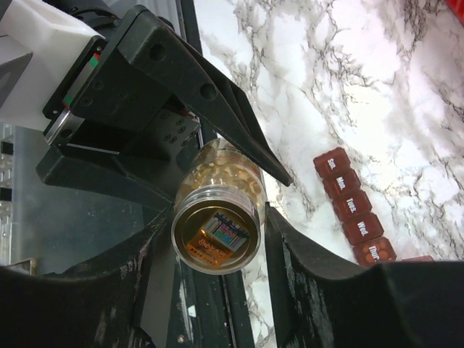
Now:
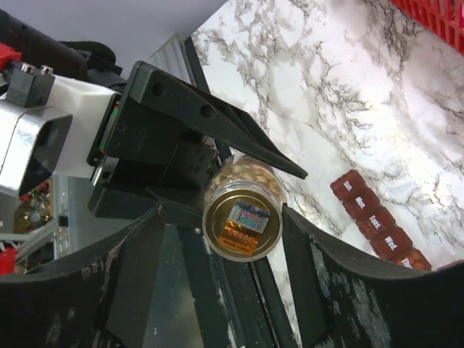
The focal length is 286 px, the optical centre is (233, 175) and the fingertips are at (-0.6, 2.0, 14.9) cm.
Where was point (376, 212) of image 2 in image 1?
[355, 195]
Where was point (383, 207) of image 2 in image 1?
[362, 192]
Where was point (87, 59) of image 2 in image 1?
out of view
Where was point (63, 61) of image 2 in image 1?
out of view
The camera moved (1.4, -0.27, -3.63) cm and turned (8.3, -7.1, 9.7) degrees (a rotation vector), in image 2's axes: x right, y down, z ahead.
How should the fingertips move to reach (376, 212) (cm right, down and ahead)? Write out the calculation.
Match in image 1: (355, 195)
Lens distortion: small
Corrected for the turn = (355, 195) rotated by (-8.3, 7.1, -9.7) degrees = (407, 214)
Shift in x = 407 − 376 = 31 px
Pixels from centre = 407 − 233 = 174 px
Depth = (focal length × move right − pixels from centre × move ahead) ÷ shift = (286 × 1.4 − 174 × (-3.63)) ÷ 31 = (400.4 − (-631.62)) ÷ 31 = 1032.02 ÷ 31 = 33.3 cm
Right of the camera = (x − centre x) × depth ÷ focal length = (376 − 233) × 33.3 ÷ 286 = 16.6 cm
Down from the camera = (y − centre y) × depth ÷ focal length = (212 − 175) × 33.3 ÷ 286 = 4.3 cm
From the fingertips = (right, down, depth) − fingertips = (16.6, 4.3, 33.3) − (-0.6, 2.0, 14.9) = (17.2, 2.3, 18.4) cm
Would the fingertips close on that exact spot? no
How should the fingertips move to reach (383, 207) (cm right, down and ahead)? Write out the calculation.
Match in image 1: (362, 192)
Lens distortion: small
Corrected for the turn = (362, 192) rotated by (-8.3, 7.1, -9.7) degrees = (414, 209)
Shift in x = 414 − 383 = 31 px
Pixels from centre = 414 − 233 = 181 px
Depth = (focal length × move right − pixels from centre × move ahead) ÷ shift = (286 × 1.4 − 181 × (-3.63)) ÷ 31 = (400.4 − (-657.03)) ÷ 31 = 1057.43 ÷ 31 = 34.1 cm
Right of the camera = (x − centre x) × depth ÷ focal length = (383 − 233) × 34.1 ÷ 286 = 17.9 cm
Down from the camera = (y − centre y) × depth ÷ focal length = (207 − 175) × 34.1 ÷ 286 = 3.8 cm
From the fingertips = (right, down, depth) − fingertips = (17.9, 3.8, 34.1) − (-0.6, 2.0, 14.9) = (18.5, 1.8, 19.2) cm
Would the fingertips close on that exact spot? no
